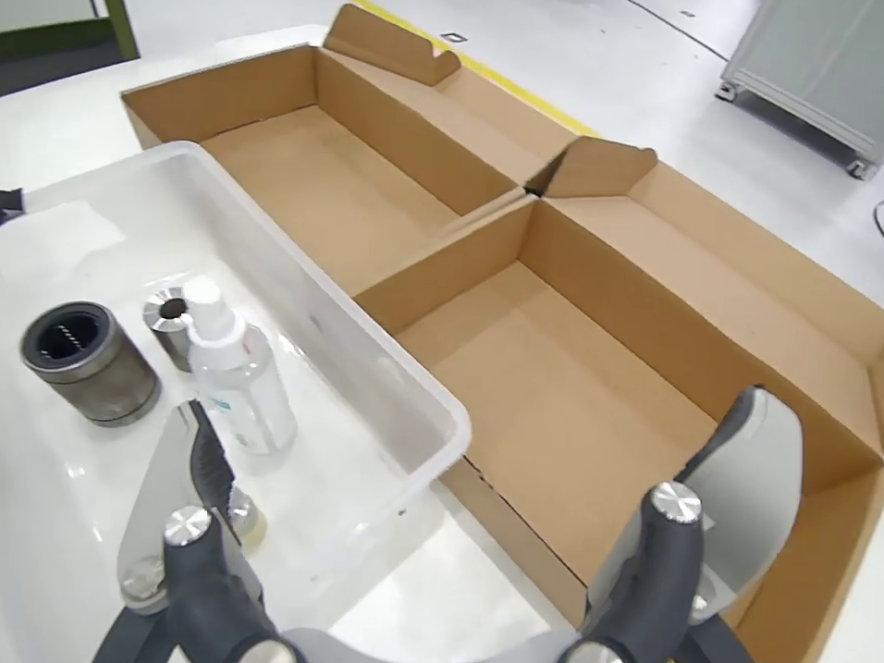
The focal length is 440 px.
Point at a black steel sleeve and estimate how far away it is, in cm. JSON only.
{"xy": [92, 358], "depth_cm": 24.2}
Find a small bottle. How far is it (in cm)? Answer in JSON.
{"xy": [239, 373], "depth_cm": 21.6}
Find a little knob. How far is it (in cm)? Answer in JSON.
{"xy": [248, 524], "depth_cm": 25.4}
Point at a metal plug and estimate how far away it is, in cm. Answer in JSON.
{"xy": [170, 319], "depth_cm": 28.6}
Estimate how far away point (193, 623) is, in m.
0.066
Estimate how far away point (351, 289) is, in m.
0.292
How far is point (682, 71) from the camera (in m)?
2.475
